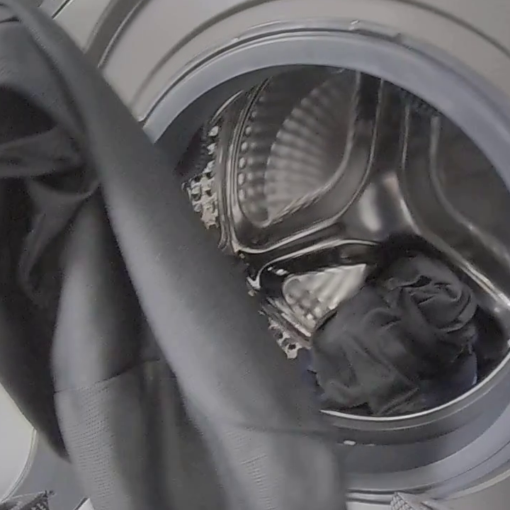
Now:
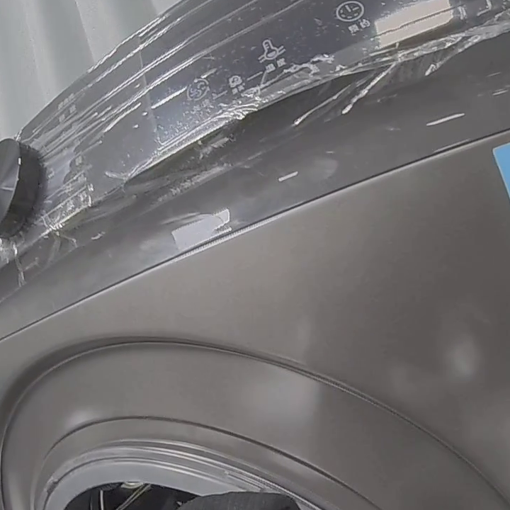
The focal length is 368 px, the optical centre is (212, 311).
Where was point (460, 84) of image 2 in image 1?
out of view
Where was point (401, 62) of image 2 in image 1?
out of view
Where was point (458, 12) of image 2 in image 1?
out of view
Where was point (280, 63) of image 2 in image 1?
out of view
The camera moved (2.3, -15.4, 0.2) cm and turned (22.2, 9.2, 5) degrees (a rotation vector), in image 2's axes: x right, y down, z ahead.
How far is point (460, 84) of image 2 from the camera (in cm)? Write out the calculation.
Same point in image 1: out of view, so can't triangulate
Depth: about 10.2 cm
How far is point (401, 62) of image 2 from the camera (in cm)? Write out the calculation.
Same point in image 1: out of view, so can't triangulate
Depth: about 10.5 cm
